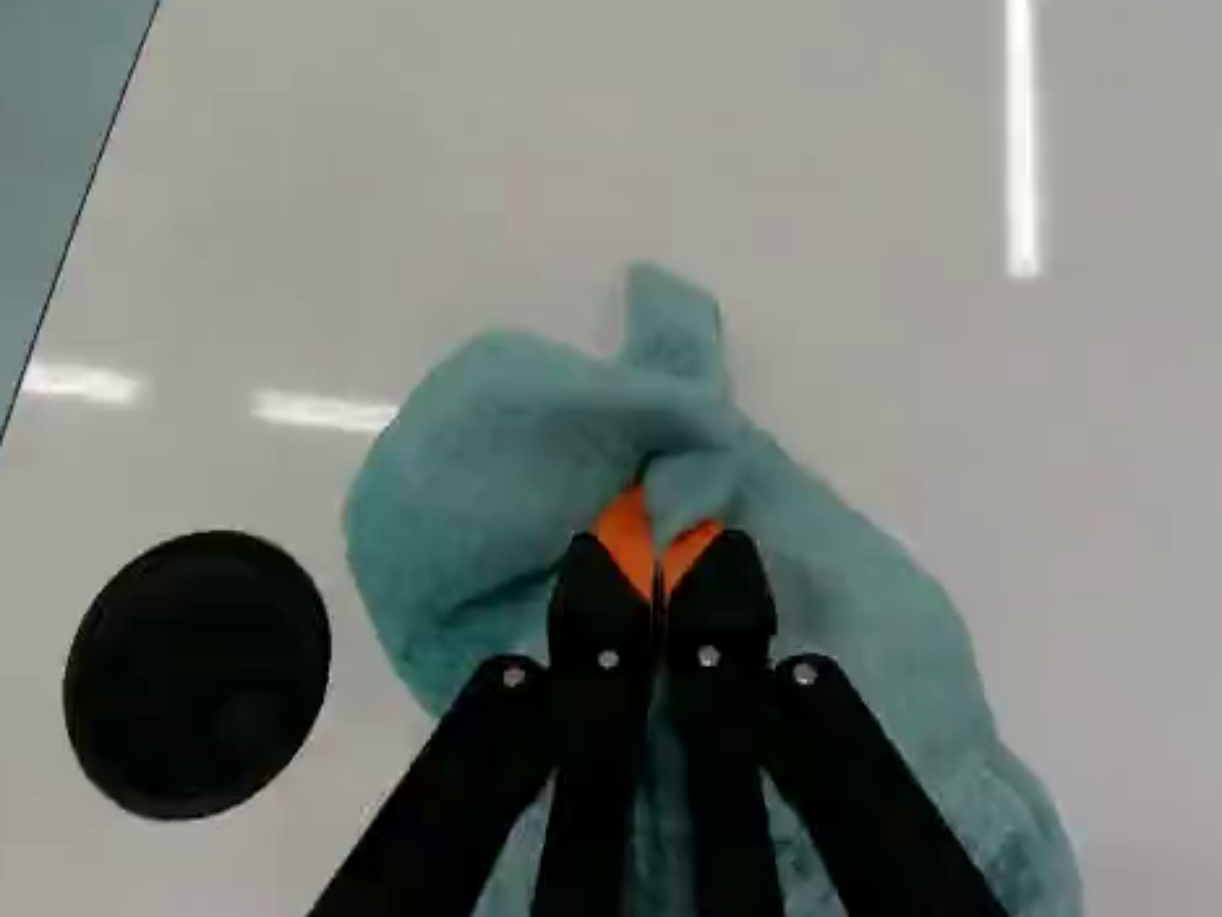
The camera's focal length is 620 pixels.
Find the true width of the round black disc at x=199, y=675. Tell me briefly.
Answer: About 9.0 centimeters.
